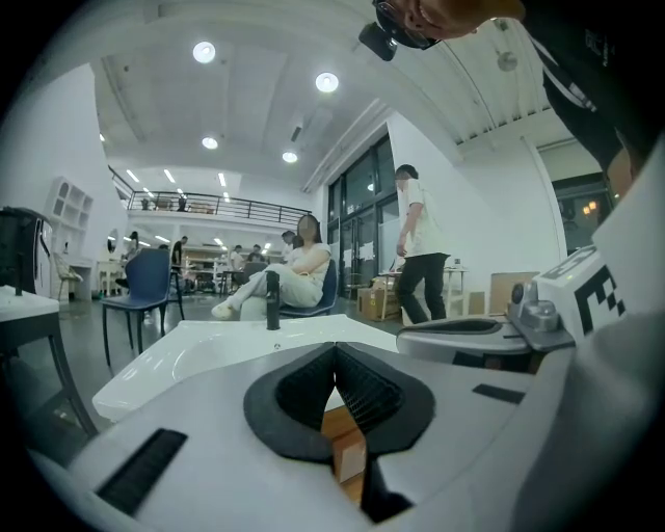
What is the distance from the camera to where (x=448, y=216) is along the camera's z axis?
1.99 meters

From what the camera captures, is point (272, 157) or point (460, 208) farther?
point (272, 157)

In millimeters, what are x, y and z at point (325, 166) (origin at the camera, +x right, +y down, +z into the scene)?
(-269, -3368, 4877)

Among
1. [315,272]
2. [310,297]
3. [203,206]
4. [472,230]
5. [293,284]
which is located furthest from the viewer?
[203,206]

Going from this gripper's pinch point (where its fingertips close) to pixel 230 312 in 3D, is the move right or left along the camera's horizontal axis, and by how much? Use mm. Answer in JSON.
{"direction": "left", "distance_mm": 632}

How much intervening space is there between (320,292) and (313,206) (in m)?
5.69

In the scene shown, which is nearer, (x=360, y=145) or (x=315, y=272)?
(x=315, y=272)

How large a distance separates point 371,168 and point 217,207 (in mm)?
5167

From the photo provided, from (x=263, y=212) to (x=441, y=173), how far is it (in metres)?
5.52

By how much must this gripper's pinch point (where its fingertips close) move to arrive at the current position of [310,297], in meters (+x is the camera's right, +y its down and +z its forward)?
(-0.161, 0.163, 0.899)

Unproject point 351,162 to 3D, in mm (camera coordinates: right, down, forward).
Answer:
(564, -3185, 4372)

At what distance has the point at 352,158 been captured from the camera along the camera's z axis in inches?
165.42

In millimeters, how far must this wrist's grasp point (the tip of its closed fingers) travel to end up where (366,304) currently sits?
2416

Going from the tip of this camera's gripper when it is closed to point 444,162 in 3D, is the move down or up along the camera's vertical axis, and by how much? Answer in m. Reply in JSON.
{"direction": "up", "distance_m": 1.684}

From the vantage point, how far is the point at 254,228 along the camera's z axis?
16.757ft

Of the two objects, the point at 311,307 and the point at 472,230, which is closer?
the point at 311,307

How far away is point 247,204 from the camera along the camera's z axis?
513.4 centimetres

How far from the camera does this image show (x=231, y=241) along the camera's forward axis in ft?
16.75

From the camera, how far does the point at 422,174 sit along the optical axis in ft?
7.55

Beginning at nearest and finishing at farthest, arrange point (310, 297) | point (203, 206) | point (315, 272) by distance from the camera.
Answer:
1. point (310, 297)
2. point (315, 272)
3. point (203, 206)

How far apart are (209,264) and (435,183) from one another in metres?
6.33

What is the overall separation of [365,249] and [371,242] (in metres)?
0.26

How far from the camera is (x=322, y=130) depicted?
12.502ft

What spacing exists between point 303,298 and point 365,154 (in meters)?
4.73

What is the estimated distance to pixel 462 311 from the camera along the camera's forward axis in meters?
1.63

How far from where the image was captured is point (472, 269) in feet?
5.59

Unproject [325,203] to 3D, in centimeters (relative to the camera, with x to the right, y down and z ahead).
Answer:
(-28.8, -227.1, 554.8)
